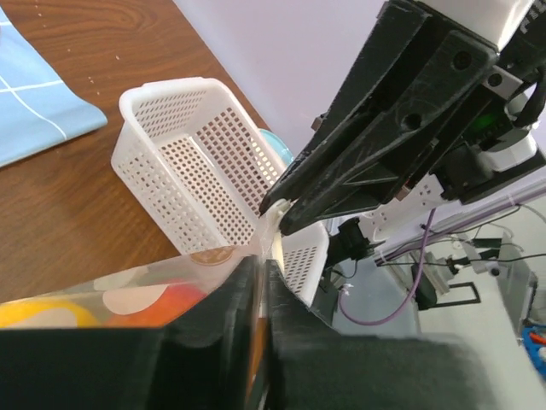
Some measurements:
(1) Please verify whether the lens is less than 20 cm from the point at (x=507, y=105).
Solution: nope
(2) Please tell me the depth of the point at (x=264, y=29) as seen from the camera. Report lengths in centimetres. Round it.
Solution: Depth: 85 cm.
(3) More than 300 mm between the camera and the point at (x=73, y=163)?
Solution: yep
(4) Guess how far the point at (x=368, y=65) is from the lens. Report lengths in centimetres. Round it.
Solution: Maybe 17 cm.
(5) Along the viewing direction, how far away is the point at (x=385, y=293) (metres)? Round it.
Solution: I'd estimate 1.01 m.
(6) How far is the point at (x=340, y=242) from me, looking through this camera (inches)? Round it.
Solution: That's 29 in.
